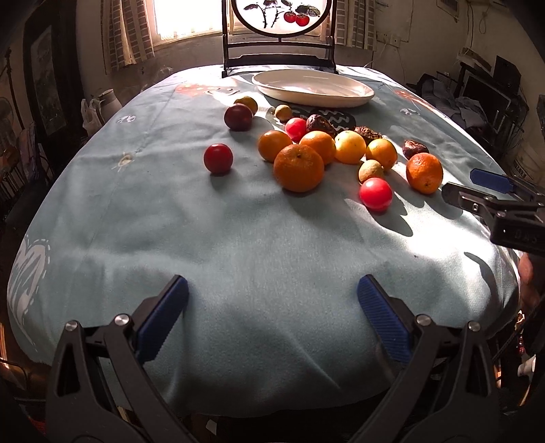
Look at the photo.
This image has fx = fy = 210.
Edge to edge, how wide is the lone red plum seen at (218, 158)? (Unit: centimetres) -> approximately 3 centimeters
How far is the light blue cloth seen at (238, 239) from me, looking through this camera? (Unit: centimetres) -> approximately 15 centimeters
